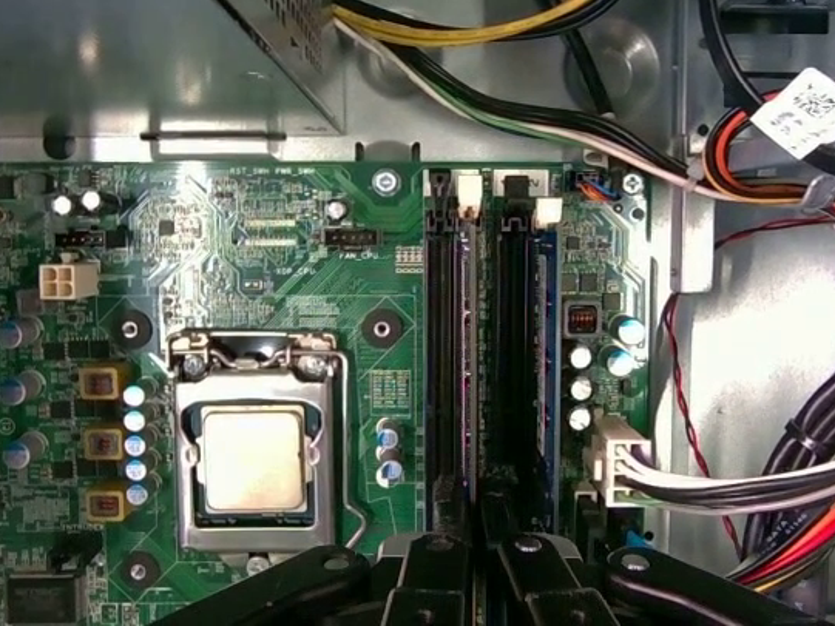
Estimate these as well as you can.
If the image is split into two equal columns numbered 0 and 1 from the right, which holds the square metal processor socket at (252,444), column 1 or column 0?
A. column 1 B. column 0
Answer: A
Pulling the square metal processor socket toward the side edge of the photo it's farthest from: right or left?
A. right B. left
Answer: A
